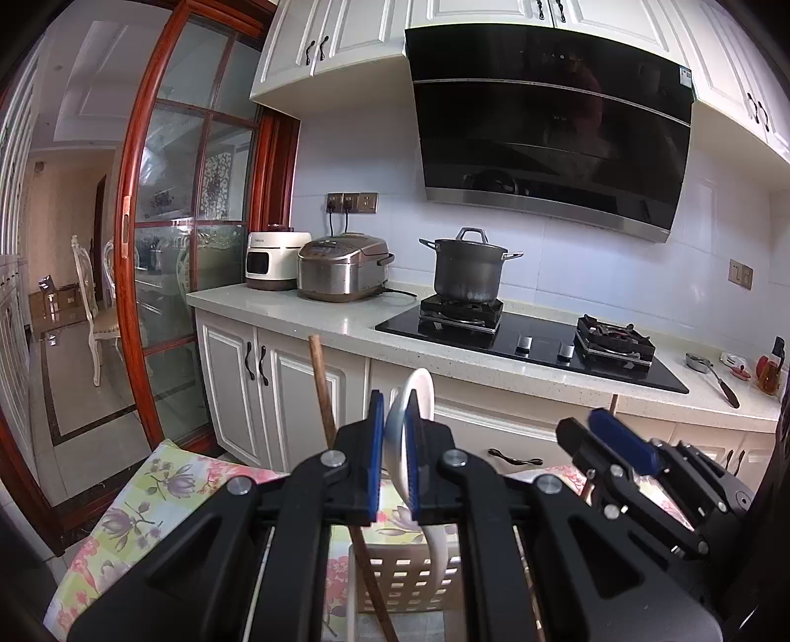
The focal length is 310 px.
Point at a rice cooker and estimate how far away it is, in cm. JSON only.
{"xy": [341, 269], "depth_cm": 92.8}
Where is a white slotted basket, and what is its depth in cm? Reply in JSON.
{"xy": [395, 578], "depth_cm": 14.9}
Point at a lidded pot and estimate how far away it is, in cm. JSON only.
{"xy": [469, 269], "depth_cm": 76.8}
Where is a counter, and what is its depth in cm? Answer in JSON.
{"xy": [346, 326], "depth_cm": 73.7}
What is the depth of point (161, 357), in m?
1.021
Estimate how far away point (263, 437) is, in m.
0.963
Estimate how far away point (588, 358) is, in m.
0.626
